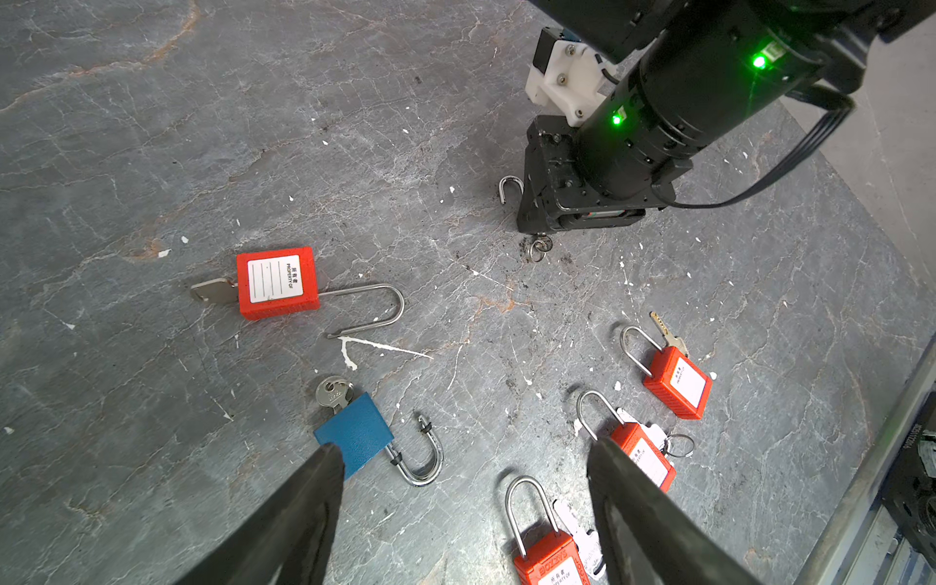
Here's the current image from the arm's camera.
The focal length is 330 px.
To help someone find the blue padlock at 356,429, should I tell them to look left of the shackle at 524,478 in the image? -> Yes.
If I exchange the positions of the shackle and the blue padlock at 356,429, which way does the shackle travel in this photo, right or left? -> Left.
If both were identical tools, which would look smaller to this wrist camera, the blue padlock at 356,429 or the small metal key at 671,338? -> The small metal key.
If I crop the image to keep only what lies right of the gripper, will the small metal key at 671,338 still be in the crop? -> Yes.
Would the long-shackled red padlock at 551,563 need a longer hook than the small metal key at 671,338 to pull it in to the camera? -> No.
